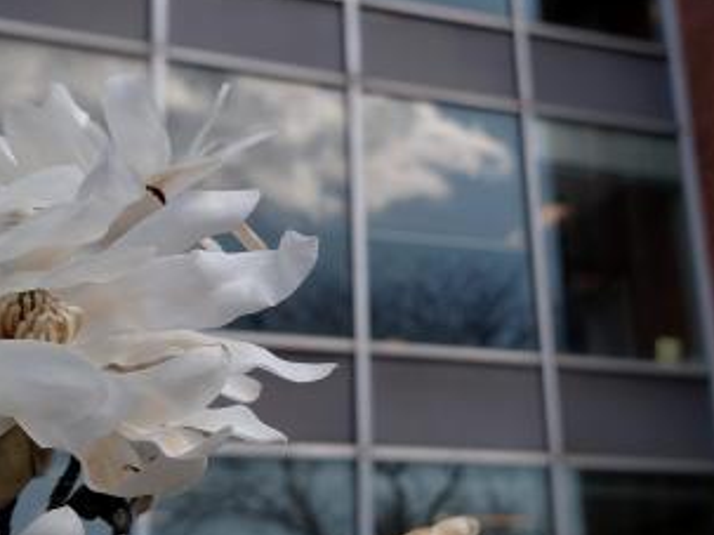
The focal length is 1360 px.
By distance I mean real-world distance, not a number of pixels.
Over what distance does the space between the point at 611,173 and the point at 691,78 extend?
103cm

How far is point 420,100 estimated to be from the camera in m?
9.71

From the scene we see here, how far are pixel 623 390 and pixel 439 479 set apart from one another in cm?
153

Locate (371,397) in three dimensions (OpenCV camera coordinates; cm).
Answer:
(9, 82, 866)

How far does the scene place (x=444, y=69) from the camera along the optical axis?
9.84 metres

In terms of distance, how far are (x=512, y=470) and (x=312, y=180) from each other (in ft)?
7.75

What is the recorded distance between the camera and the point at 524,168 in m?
9.83

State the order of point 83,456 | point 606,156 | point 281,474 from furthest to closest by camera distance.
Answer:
point 606,156
point 281,474
point 83,456

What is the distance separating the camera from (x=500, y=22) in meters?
10.1

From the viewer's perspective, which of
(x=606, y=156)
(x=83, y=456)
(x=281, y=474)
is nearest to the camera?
(x=83, y=456)

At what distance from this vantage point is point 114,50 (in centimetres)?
893

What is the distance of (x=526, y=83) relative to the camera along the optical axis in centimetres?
999

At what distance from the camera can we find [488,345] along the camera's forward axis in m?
9.16

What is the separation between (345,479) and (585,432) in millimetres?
1731

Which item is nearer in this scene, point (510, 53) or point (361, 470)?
point (361, 470)

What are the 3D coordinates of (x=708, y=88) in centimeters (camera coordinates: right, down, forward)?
(264, -135, 1002)

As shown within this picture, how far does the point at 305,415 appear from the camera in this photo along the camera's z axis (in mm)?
8503

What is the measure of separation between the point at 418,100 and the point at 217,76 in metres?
1.45

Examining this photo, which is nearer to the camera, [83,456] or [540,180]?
[83,456]

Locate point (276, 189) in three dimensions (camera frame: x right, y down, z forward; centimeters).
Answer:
(-53, -52, 912)

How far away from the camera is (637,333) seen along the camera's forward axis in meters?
9.60

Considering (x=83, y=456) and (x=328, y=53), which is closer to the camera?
(x=83, y=456)

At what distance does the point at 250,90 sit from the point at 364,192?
1.04 meters
